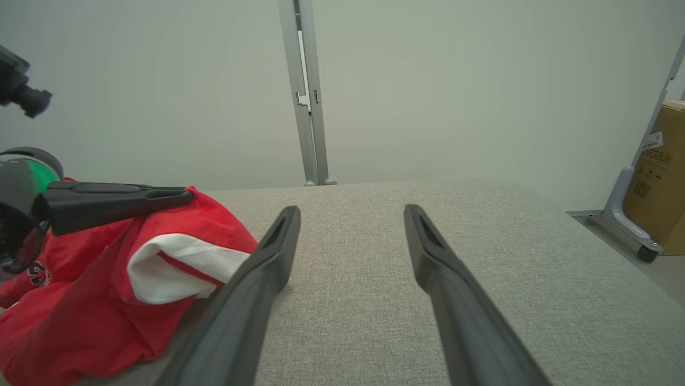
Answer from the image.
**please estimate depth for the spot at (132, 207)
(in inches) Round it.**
Estimated at 7 inches.

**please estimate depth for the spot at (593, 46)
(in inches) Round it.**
Estimated at 22 inches.

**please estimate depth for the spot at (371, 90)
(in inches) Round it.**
Estimated at 26 inches.

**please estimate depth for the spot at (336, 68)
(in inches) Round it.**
Estimated at 25 inches.

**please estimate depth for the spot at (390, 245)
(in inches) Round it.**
Estimated at 12 inches.

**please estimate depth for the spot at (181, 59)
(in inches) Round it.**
Estimated at 24 inches.

